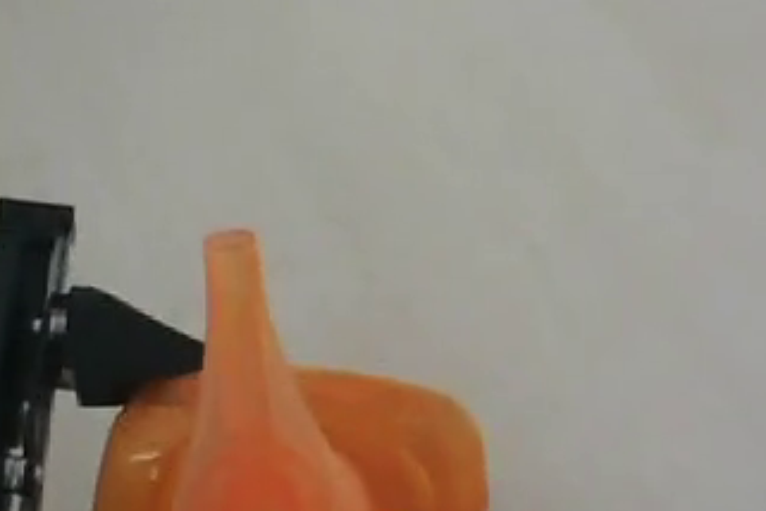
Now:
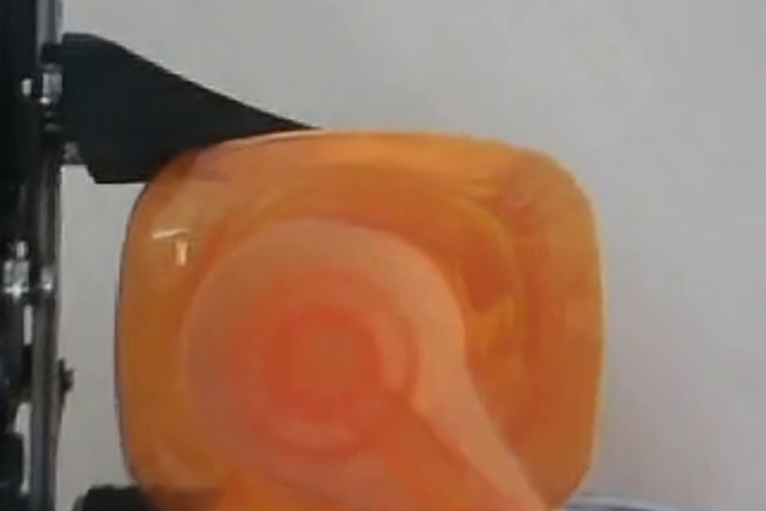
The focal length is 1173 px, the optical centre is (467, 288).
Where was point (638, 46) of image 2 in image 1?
[556, 312]
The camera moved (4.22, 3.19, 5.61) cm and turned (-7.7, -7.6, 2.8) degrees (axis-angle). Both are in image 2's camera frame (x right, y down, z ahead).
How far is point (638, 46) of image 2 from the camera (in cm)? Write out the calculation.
Match in image 1: (556, 312)
Lens distortion: small
Without the rotation = (556, 312) rotated by (7.7, 7.6, -2.8) degrees = (714, 144)
Disparity in y = 144 − 46 = 98 px
Pixels from centre = 144 − 288 = -144 px
Depth = (focal length × move down − pixels from centre × move ahead) / disparity = (1173 × 3.19 − (-144) × 5.61) / 98 = (3741.87 − (-807.84)) / 98 = 4549.71 / 98 = 46.4 cm
